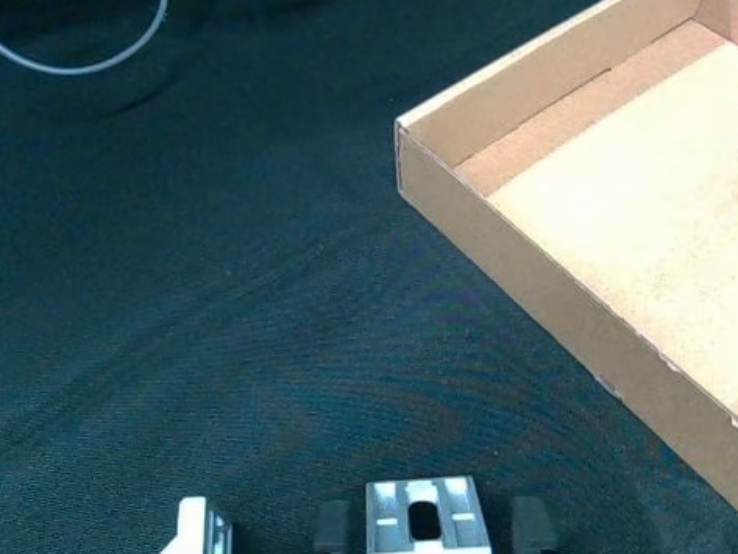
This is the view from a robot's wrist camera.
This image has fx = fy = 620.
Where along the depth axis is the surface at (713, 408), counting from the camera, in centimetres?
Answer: 17.1 centimetres.
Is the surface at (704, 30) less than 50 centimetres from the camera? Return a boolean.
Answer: True
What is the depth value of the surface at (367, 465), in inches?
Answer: 8.0 inches.
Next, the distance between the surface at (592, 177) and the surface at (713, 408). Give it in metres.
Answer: 0.126 metres.
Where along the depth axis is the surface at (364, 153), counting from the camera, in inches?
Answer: 11.1 inches.
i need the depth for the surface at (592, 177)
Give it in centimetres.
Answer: 26.7 centimetres.
